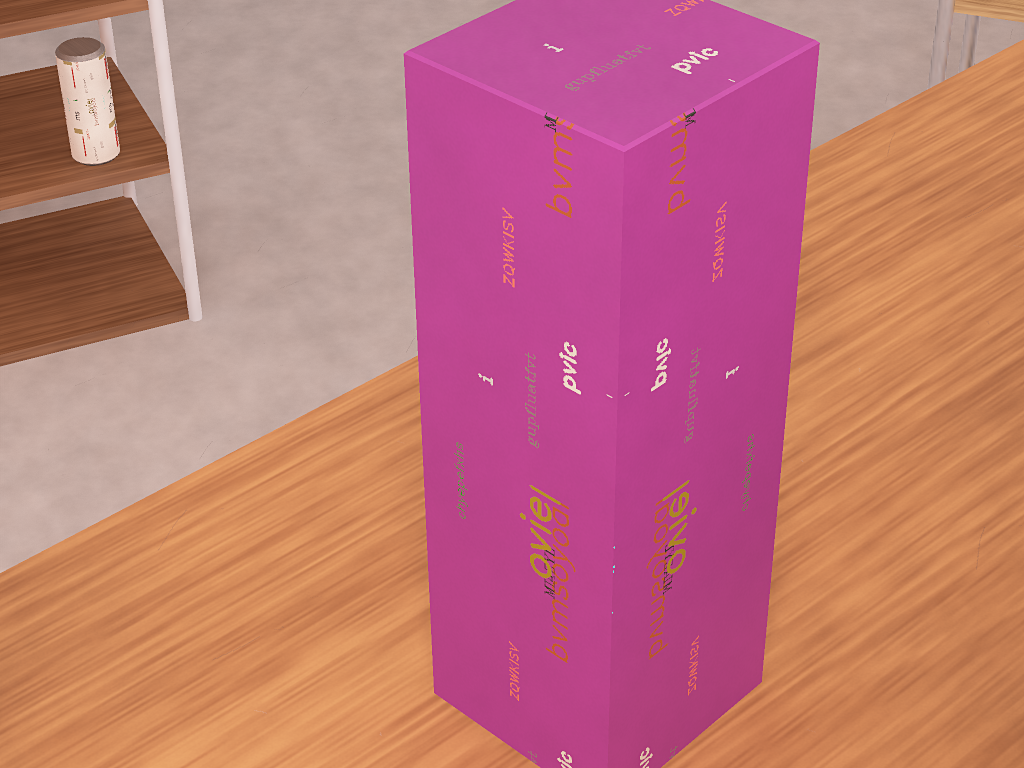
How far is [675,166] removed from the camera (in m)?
0.43

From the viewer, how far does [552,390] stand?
46.5 centimetres

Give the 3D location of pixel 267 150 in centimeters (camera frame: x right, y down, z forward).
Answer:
(-32.6, -31.2, 262.6)

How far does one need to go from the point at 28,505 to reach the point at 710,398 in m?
1.66

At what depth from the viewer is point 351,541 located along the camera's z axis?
2.048 feet

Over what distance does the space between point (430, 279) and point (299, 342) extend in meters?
1.80

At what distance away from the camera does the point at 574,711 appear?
52.0 cm

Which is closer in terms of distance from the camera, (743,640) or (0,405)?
(743,640)

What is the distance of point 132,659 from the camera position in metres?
0.58

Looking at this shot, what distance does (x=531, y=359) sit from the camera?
465mm

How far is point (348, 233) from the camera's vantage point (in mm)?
2456

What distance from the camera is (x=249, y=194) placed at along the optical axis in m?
2.54

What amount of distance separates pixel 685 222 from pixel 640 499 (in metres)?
0.07

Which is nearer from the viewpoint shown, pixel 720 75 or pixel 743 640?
pixel 720 75

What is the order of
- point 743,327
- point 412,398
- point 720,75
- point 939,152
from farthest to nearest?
point 939,152, point 412,398, point 743,327, point 720,75

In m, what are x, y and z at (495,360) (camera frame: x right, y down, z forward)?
(-0.004, -0.006, 0.475)

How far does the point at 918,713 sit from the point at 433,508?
0.507 ft

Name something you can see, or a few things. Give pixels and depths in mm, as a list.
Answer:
- box (604, 361): 446 mm
